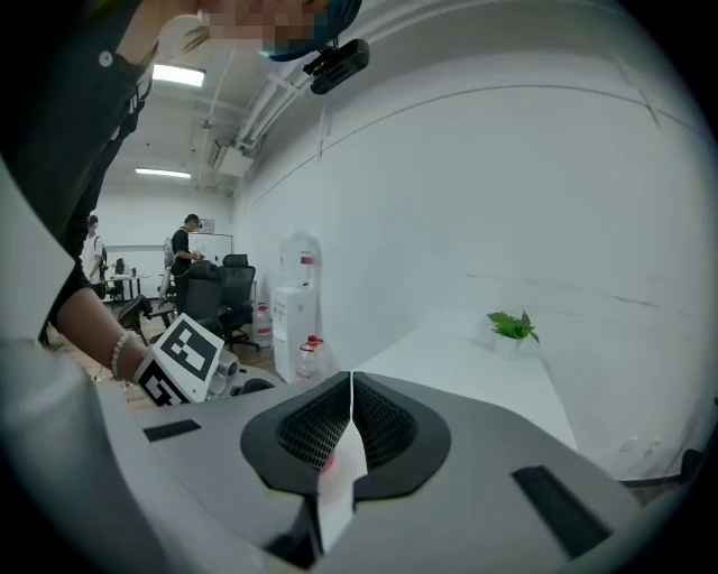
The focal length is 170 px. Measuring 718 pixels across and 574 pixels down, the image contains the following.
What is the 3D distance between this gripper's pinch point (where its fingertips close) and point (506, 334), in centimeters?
70.6

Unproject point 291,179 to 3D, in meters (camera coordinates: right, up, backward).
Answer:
(-0.788, 1.254, -1.706)

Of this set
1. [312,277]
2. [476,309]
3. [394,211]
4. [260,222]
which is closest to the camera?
[476,309]

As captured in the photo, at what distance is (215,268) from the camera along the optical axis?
1.217m

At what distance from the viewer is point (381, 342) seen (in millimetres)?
1041

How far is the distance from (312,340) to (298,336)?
16.6cm

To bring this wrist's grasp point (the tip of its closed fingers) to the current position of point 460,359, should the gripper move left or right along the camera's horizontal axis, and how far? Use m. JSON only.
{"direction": "right", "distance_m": 0.380}

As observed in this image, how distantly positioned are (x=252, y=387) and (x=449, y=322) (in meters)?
0.824

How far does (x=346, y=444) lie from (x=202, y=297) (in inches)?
62.54

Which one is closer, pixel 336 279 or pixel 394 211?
pixel 394 211

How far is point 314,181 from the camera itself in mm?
1412

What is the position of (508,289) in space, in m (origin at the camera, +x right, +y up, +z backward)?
(0.638, -0.008, -0.589)

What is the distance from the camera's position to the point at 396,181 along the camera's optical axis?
0.911m

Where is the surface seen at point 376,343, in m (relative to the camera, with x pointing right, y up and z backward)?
(0.112, -0.363, -1.070)

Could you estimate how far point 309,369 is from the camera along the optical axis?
46.57 inches

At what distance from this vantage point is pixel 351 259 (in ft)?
3.838

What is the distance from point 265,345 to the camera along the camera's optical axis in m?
1.897

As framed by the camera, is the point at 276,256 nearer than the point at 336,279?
No

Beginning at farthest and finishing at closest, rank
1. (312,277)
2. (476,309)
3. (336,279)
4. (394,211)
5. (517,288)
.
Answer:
1. (312,277)
2. (336,279)
3. (394,211)
4. (476,309)
5. (517,288)

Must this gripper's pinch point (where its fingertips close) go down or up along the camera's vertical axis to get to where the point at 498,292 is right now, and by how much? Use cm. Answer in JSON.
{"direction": "up", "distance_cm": 3.5}

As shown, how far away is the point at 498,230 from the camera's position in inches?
23.73

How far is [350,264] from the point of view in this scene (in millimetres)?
1176

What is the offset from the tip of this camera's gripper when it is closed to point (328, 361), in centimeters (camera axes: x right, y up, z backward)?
(-25.6, -57.5, -126.2)

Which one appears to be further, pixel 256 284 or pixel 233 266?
pixel 256 284

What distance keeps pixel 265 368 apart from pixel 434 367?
5.504 ft

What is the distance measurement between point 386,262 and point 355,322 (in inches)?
18.63

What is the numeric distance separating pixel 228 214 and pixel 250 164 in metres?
2.313
